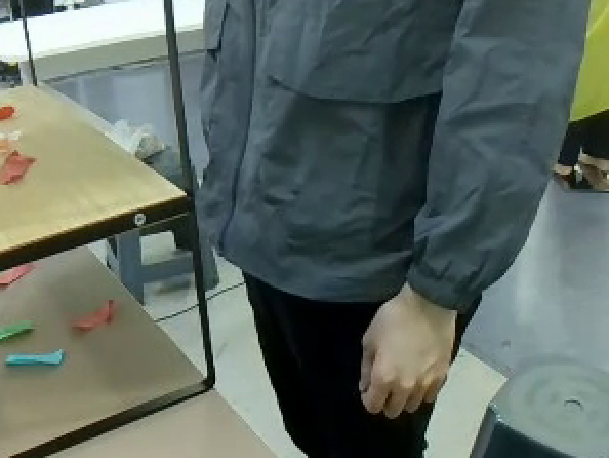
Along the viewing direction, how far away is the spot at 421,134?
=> 64.4 cm
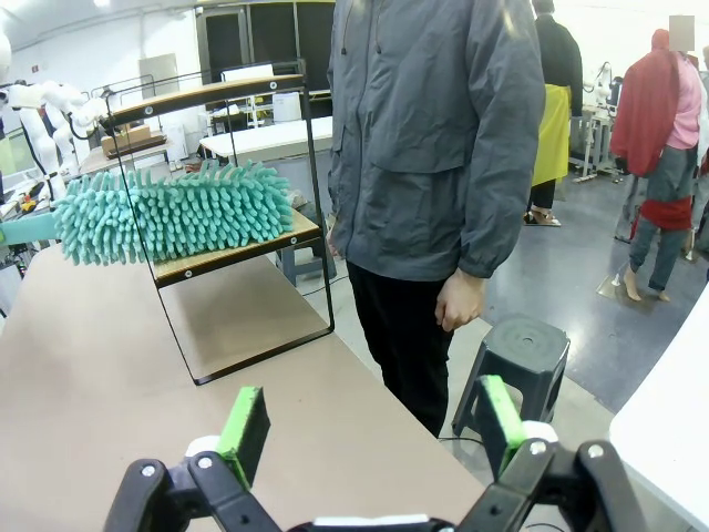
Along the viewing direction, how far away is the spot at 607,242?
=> 245.1 cm
